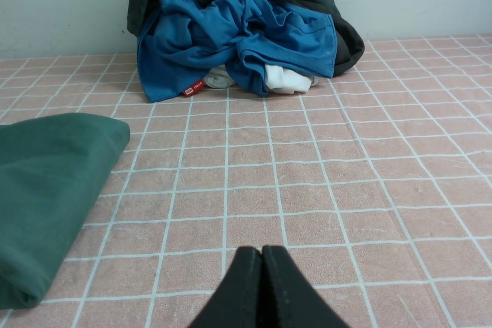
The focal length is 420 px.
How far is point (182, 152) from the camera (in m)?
0.464
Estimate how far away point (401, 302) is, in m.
0.293
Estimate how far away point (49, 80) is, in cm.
65.0
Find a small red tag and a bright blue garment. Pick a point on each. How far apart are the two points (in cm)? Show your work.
Small red tag: pixel (191, 90), depth: about 58.0 cm
Bright blue garment: pixel (245, 33), depth: about 55.2 cm
Difference in the image plane: about 10.1 cm
Depth difference = 58.0 - 55.2 = 2.8 cm
Straight-line distance = sqrt(difference in the image plane^2 + depth difference^2) = sqrt(10.1^2 + 2.8^2) = 10.5 cm
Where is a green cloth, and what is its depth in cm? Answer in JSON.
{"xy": [25, 170], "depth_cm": 36.4}
